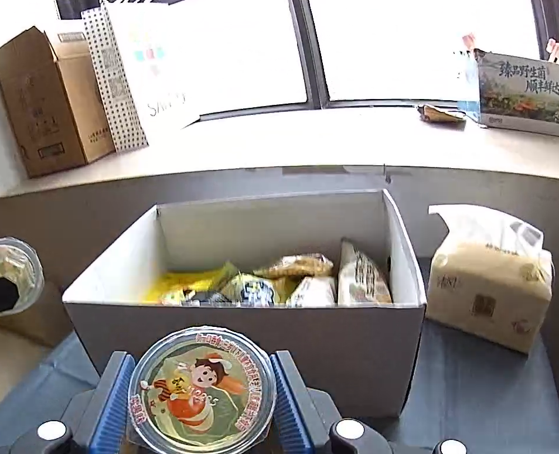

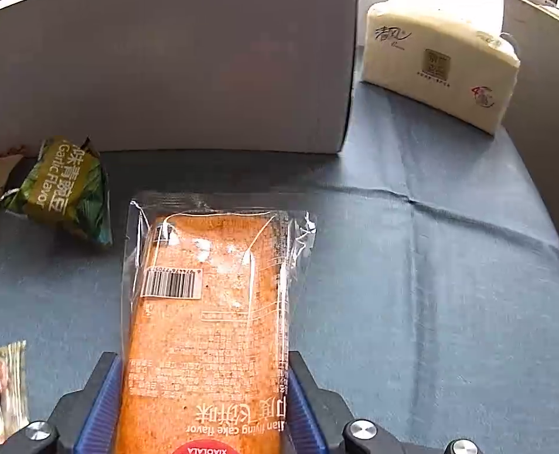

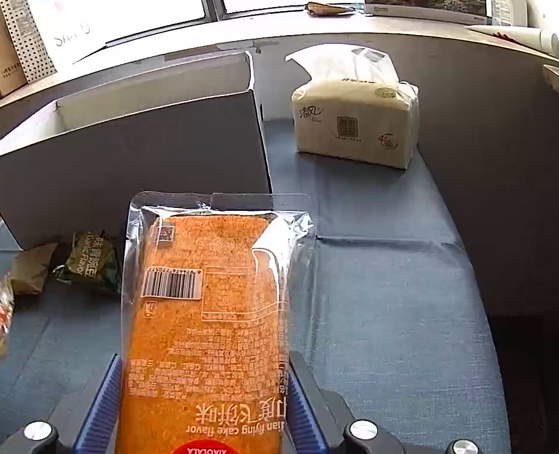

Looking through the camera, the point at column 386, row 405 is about eighteen centimetres away.
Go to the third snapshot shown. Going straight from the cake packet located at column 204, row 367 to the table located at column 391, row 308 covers seventeen centimetres.
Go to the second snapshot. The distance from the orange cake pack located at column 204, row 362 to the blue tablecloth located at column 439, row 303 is eleven centimetres.
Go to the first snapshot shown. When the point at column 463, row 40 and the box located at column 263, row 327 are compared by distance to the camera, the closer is the box located at column 263, row 327.
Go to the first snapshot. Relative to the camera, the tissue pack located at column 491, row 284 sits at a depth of thirty-one centimetres.
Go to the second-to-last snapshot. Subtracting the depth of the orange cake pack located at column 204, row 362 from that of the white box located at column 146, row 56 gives seven centimetres.
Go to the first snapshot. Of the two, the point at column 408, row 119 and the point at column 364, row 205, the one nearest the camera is the point at column 364, row 205.
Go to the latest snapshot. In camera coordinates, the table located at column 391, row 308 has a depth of twenty-four centimetres.
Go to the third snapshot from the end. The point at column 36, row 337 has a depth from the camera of seventy-seven centimetres.
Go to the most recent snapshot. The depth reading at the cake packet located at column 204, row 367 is eleven centimetres.
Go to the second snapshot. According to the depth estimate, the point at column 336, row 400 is nine centimetres from the camera.
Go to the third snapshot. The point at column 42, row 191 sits twenty-nine centimetres from the camera.
